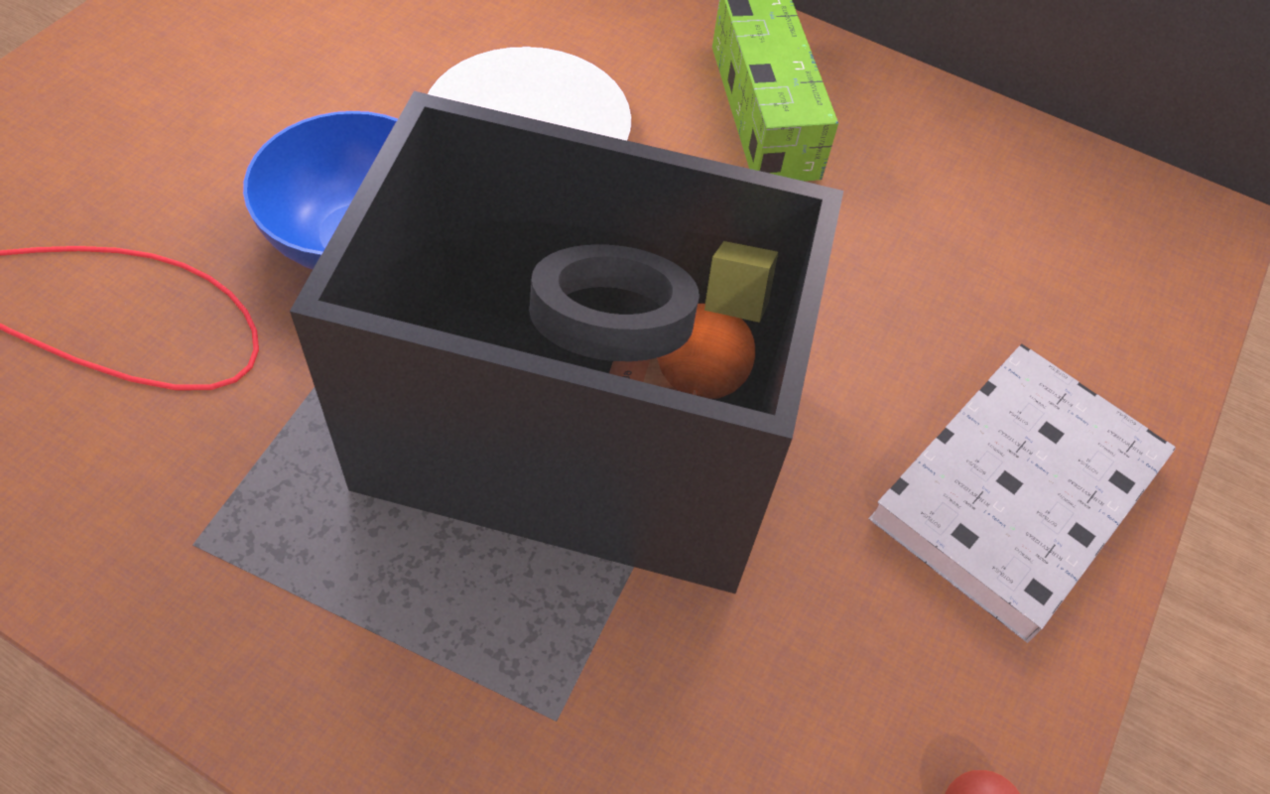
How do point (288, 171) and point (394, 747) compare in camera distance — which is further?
point (288, 171)

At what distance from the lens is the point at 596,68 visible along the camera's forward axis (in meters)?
1.06

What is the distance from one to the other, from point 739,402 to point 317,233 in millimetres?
398

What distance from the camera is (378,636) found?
0.75 m

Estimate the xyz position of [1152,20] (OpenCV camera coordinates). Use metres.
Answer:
(0.472, -0.343, 0.976)

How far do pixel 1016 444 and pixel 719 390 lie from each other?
0.27 m

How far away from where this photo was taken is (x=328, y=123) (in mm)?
937

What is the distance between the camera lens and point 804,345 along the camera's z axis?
636mm

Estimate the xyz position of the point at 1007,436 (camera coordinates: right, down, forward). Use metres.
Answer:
(0.293, 0.031, 0.843)

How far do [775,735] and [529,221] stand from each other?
0.41 metres

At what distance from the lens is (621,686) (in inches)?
29.17

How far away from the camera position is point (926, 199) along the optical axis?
1019mm

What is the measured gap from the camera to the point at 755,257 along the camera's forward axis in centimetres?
72.2

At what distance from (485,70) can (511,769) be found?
66.8 centimetres

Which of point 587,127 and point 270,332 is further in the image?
point 587,127

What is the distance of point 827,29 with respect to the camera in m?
1.15

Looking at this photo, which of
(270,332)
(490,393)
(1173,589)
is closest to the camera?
(490,393)
